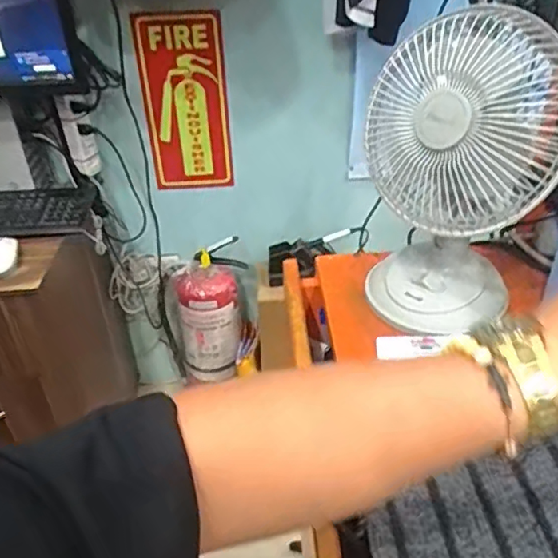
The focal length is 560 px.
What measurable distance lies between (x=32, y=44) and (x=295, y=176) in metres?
0.610

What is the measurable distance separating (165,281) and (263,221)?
28.0cm

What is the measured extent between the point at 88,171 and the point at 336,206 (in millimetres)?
571

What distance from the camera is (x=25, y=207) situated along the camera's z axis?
3.656 ft

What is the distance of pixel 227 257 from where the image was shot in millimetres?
1332

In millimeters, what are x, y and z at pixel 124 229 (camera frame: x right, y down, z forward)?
(-351, -112, 1283)

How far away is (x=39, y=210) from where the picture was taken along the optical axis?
1.114 m

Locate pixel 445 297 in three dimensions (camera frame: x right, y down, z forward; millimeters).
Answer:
(175, 20, 588)

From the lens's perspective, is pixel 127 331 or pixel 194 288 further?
pixel 127 331

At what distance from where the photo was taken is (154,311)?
4.754 feet

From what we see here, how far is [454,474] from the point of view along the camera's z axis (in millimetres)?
439

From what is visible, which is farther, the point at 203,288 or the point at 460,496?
the point at 203,288

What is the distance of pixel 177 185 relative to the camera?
1.297 metres

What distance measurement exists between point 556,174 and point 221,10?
2.629ft

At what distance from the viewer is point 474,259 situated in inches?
24.98

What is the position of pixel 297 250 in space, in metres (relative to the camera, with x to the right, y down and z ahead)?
(0.045, -0.067, 1.332)

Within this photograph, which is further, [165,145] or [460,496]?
[165,145]

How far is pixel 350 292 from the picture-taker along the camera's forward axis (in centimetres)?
63.4

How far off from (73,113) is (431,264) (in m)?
0.795

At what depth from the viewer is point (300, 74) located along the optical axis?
118.5 centimetres

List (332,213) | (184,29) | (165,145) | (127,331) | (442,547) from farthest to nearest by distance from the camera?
1. (127,331)
2. (332,213)
3. (165,145)
4. (184,29)
5. (442,547)

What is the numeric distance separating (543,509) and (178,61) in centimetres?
103.1

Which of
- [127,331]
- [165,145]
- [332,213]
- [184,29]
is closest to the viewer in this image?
[184,29]
